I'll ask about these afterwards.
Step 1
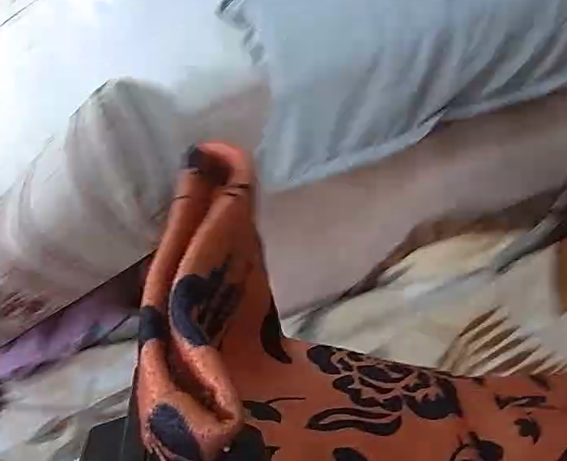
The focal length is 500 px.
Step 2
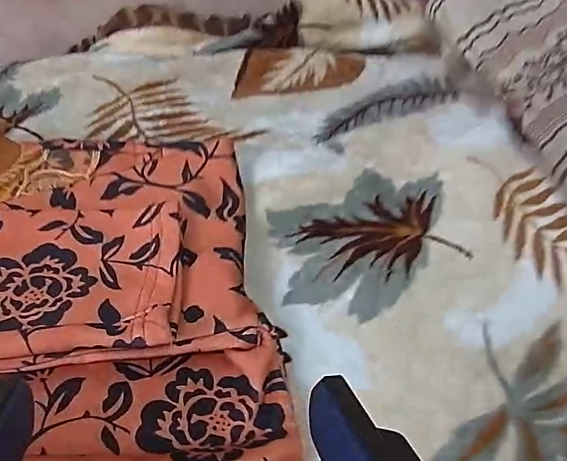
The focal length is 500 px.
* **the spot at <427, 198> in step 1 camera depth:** 21.1 in.
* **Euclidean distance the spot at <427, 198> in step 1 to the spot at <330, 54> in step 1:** 7.5 in.
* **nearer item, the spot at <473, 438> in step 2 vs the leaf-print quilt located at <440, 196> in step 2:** The spot at <473, 438> in step 2.
